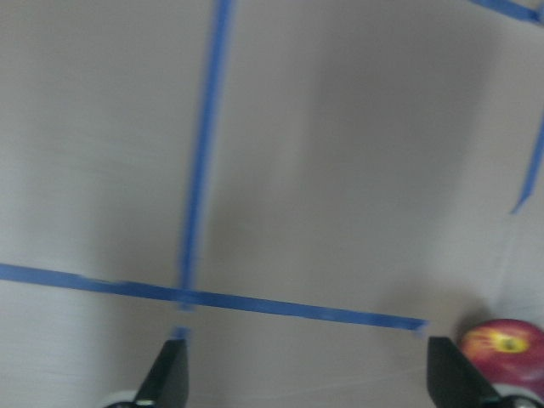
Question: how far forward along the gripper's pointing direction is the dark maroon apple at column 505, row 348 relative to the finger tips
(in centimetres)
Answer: 10.9 centimetres more.

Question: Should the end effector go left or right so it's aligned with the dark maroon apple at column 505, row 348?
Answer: Right, that's it.

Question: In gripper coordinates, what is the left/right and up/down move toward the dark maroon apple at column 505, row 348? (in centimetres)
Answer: You'd move 14.8 centimetres right and 5.4 centimetres down.

